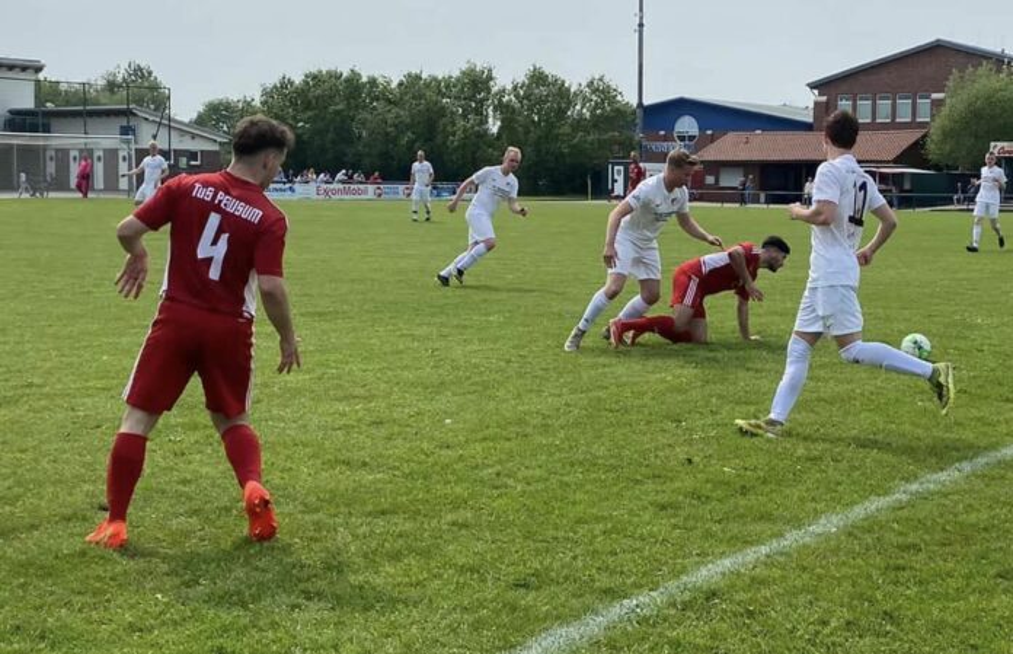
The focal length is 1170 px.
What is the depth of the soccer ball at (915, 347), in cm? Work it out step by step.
Edges: (902, 338), (931, 351)
True size ≈ 24.0 cm
Size in the image = √((931 − 902)² + (351 − 338)²) = 32 px
Depth = focal length × true size / size in the image = 1170 × 24.0 / 32 = 877.5 cm
